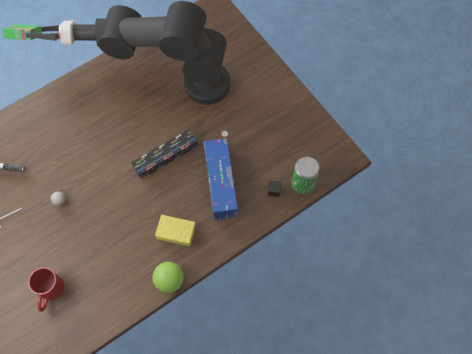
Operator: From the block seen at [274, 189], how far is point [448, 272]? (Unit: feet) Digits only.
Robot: 3.5
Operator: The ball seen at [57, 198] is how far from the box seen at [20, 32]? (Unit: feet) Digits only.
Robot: 1.6
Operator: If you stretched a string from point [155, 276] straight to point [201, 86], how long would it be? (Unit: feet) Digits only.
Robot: 1.9
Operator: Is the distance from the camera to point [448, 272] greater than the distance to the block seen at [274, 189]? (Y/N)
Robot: Y
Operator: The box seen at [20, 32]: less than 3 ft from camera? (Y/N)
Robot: N
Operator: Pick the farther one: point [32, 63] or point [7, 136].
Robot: point [32, 63]
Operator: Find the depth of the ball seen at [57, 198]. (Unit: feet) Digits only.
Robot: 5.3
